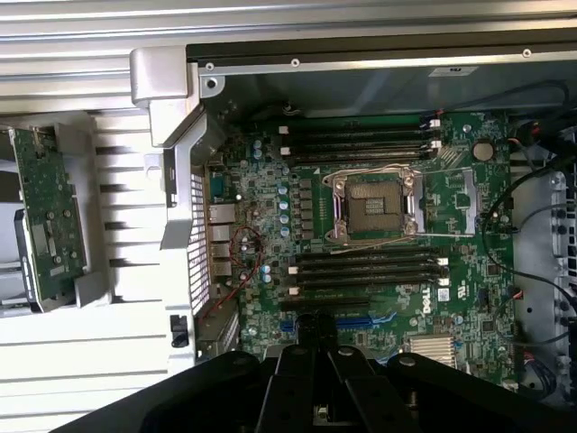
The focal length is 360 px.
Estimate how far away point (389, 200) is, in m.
0.357
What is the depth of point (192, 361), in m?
0.212
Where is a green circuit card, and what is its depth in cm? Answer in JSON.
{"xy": [50, 207], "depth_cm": 31.7}
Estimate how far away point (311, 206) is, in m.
0.354
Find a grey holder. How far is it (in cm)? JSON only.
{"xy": [95, 290], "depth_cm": 35.7}
